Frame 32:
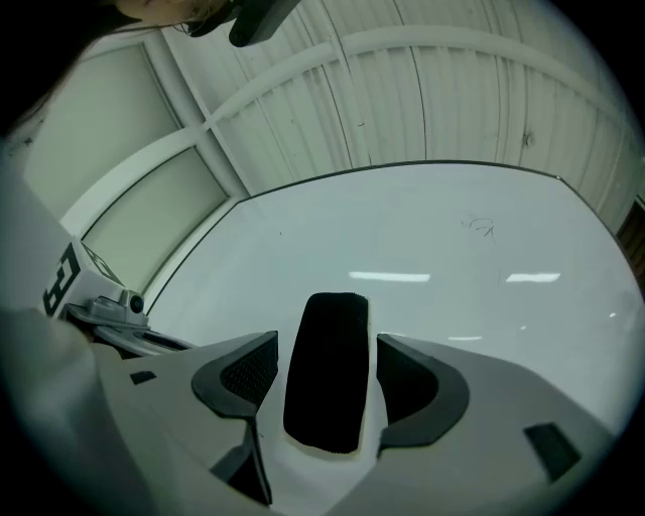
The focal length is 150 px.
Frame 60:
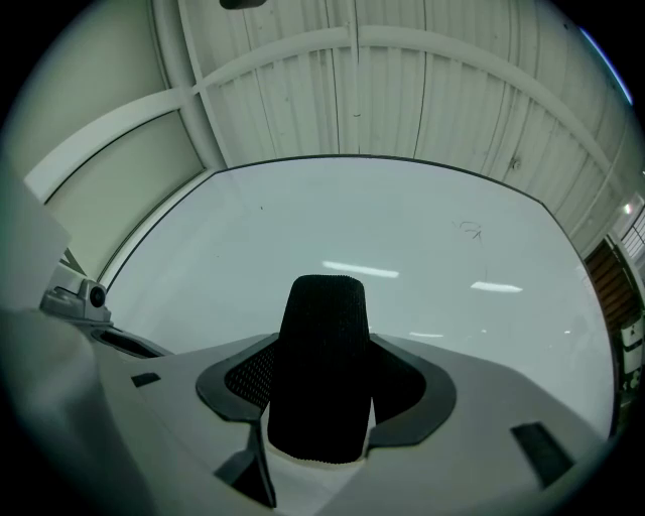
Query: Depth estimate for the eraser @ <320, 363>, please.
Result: approximately 0.079 m
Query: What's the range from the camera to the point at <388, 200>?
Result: approximately 0.218 m
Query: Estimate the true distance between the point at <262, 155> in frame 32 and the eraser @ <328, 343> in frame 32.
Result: approximately 1.883 m
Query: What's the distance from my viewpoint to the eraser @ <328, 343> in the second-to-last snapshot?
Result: approximately 0.087 m
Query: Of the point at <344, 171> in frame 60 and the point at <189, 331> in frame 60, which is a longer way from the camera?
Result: the point at <344, 171> in frame 60
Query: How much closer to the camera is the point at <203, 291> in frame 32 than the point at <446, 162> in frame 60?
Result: 0.801 m
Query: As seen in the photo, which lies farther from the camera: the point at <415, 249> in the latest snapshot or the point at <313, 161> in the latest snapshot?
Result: the point at <313, 161> in the latest snapshot
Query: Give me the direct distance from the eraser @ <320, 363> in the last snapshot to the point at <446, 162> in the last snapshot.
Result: approximately 1.765 m
